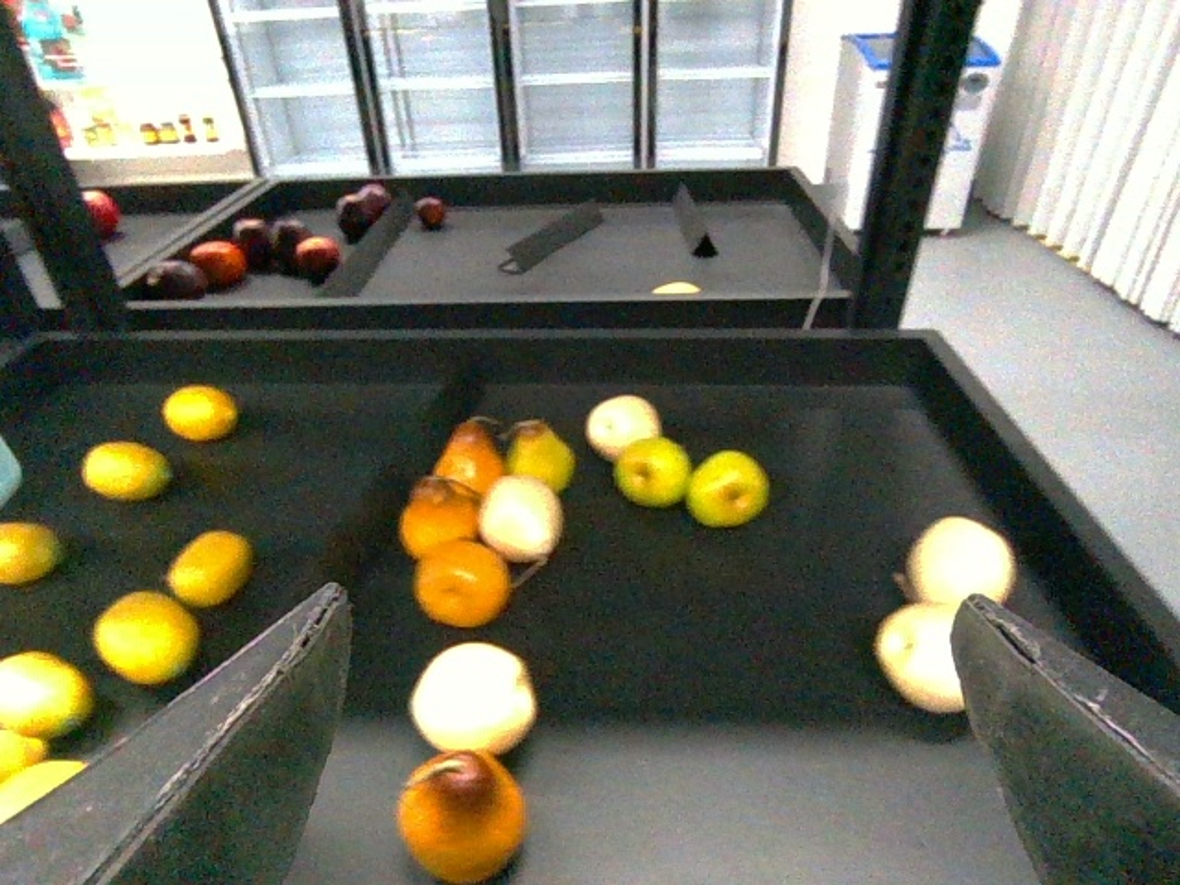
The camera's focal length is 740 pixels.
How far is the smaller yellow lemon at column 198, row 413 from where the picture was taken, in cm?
Around 85.9 centimeters
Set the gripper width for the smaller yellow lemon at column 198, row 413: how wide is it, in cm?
Around 8.2 centimeters
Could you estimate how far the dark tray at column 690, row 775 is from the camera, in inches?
Around 19.6 inches
